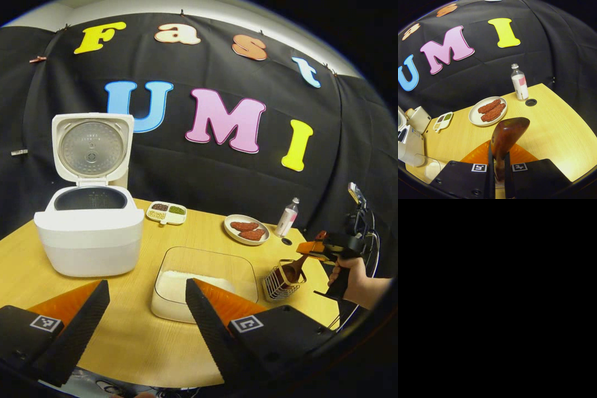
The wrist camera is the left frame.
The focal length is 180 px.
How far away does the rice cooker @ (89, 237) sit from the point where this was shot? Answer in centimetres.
26.1 cm
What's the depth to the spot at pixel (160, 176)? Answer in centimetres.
82.8 cm
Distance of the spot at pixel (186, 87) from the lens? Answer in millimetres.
671 mm
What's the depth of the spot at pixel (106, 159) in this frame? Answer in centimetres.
47.0 cm
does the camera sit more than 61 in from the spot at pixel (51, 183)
no
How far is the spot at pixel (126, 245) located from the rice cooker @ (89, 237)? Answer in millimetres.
76 mm
